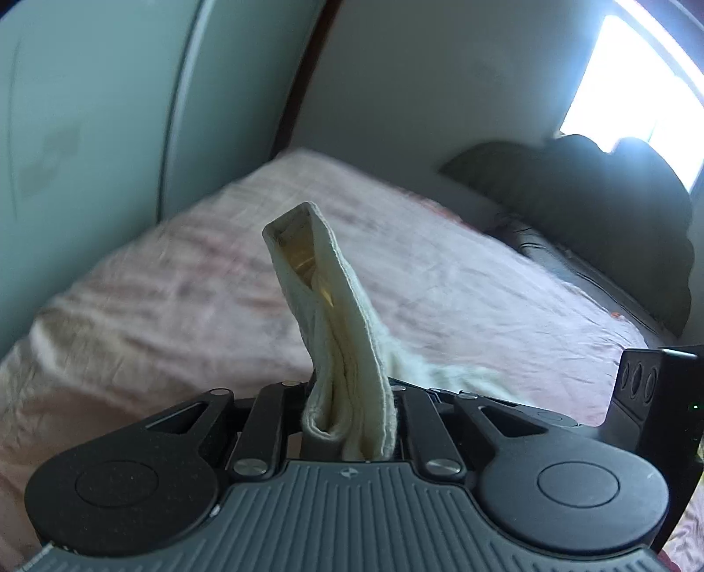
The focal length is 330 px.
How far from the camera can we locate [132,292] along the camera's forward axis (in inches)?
10.55

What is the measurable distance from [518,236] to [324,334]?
4.539 ft

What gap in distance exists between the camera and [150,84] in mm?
511

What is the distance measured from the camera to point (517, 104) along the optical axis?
1.192 m

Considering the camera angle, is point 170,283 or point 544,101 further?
point 544,101

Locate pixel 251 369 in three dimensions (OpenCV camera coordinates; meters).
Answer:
(-0.082, 0.062, 0.261)

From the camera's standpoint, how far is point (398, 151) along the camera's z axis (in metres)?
1.444

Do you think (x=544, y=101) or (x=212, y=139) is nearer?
(x=212, y=139)

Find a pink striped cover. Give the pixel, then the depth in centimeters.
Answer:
(176,286), 29.7 centimeters

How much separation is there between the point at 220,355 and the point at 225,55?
91.1cm

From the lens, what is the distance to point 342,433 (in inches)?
3.55

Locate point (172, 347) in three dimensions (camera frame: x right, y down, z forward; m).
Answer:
(-0.148, 0.044, 0.246)

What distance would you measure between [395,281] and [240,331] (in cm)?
24.6

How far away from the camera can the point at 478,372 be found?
1.176 feet

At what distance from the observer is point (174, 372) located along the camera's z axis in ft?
0.753

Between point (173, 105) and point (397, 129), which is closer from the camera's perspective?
point (173, 105)

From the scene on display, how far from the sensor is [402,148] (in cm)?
142.8

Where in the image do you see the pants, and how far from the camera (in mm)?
[335, 321], 108 mm

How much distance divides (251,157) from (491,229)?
45.79 inches

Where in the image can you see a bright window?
[638, 79]
